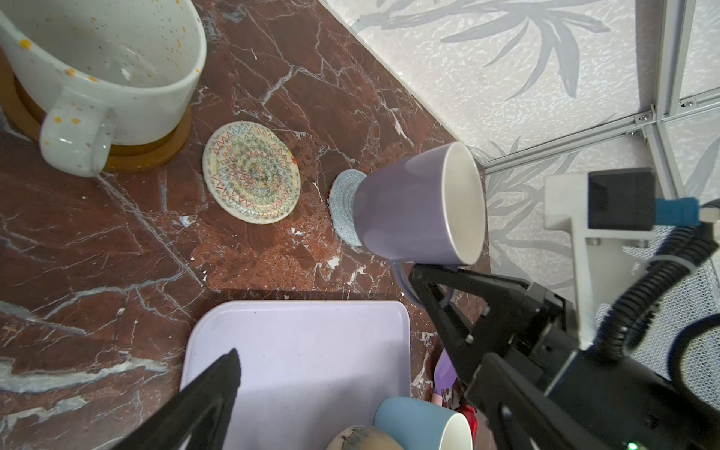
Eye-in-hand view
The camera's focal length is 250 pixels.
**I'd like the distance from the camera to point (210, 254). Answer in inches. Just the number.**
9.5

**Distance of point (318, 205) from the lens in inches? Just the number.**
13.3

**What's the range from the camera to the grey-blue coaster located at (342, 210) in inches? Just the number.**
14.0

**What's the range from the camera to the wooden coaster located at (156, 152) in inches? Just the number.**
8.4

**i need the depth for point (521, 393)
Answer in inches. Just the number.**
2.8

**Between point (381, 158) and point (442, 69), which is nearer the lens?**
point (381, 158)

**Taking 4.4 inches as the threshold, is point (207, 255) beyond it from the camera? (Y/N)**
Y

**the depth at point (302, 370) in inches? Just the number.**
11.2

